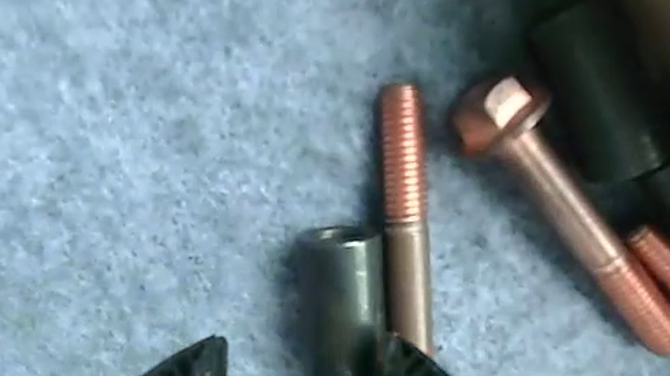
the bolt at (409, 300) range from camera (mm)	128
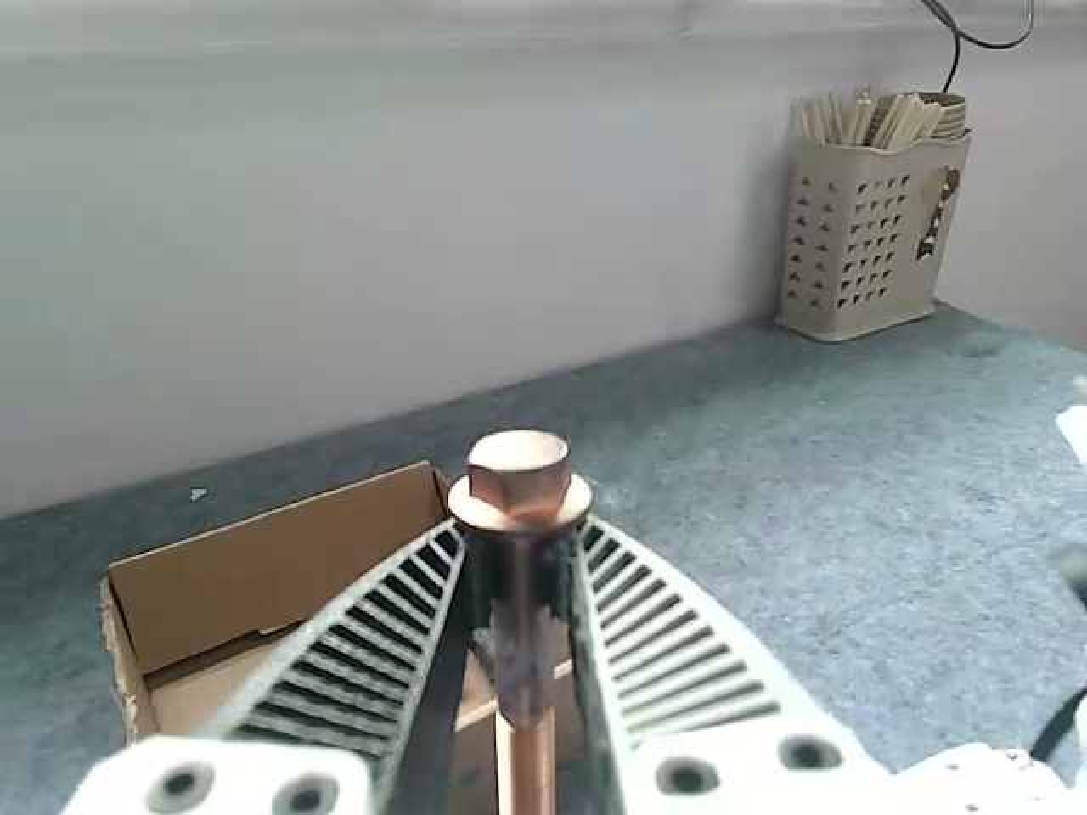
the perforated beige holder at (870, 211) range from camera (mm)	579
